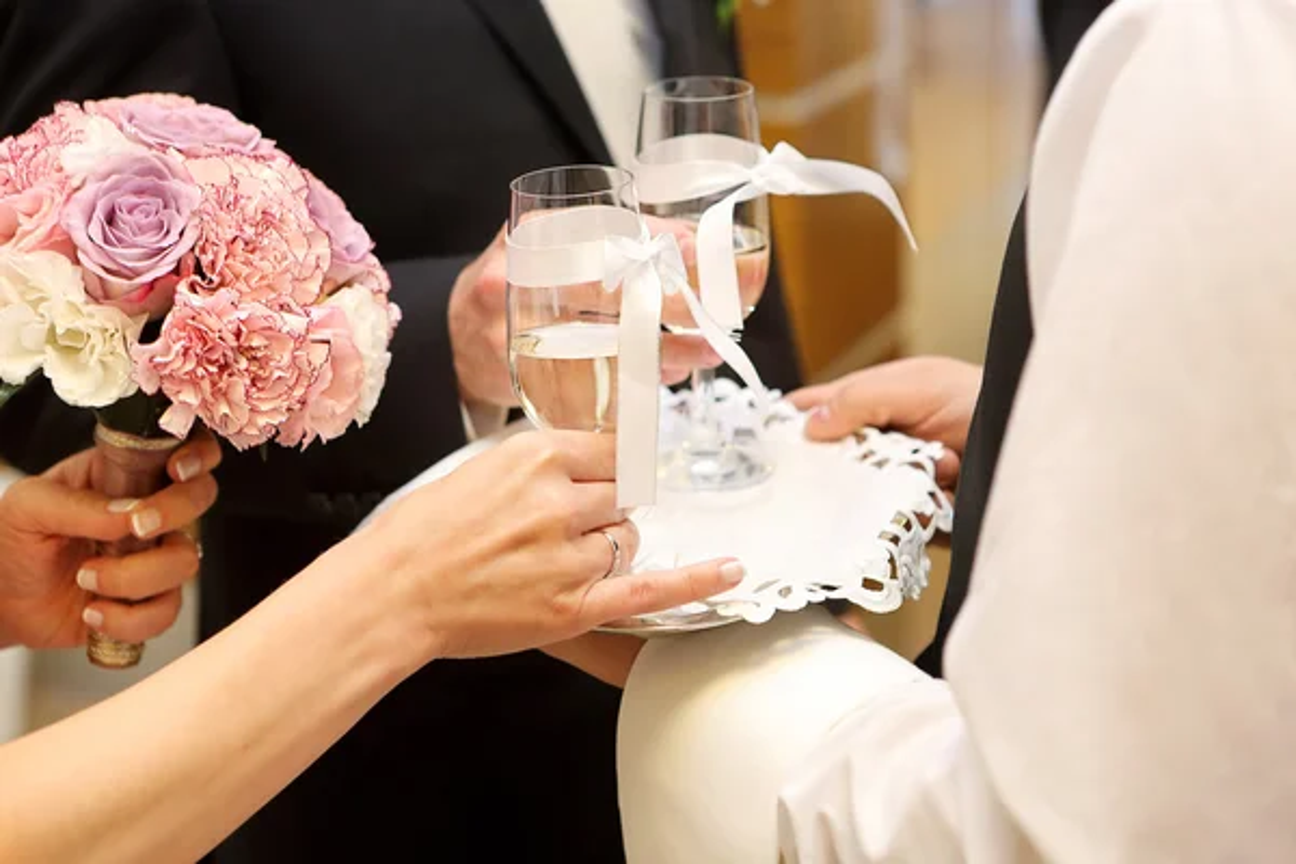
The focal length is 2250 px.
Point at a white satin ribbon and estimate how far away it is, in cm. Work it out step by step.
Location: (640, 316)
Endpoints: (579, 208), (655, 502)
Apparent size = sqrt((655 - 579)**2 + (502 - 208)**2) = 304 px
Physical size ~ 13.7 cm
Depth = focal length * physical size / apparent size = 2250 * 13.7 / 304 = 101.4 cm
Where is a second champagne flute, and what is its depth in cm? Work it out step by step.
Location: (698, 139)
Endpoints: (703, 78), (720, 489)
Apparent size = sqrt((720 - 703)**2 + (489 - 78)**2) = 411 px
Physical size ~ 21.5 cm
Depth = focal length * physical size / apparent size = 2250 * 21.5 / 411 = 117.7 cm
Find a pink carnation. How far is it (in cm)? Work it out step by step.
Location: (232, 366)
Endpoints: (137, 366), (327, 361)
Apparent size = sqrt((327 - 137)**2 + (366 - 361)**2) = 190 px
Physical size ~ 8.5 cm
Depth = focal length * physical size / apparent size = 2250 * 8.5 / 190 = 100.7 cm
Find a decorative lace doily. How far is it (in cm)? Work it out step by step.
Location: (802, 517)
Endpoints: (636, 515), (951, 519)
Apparent size = sqrt((951 - 636)**2 + (519 - 515)**2) = 315 px
Physical size ~ 15.6 cm
Depth = focal length * physical size / apparent size = 2250 * 15.6 / 315 = 111.4 cm
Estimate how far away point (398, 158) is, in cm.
137.6
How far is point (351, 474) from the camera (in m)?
1.333
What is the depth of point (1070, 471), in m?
0.815
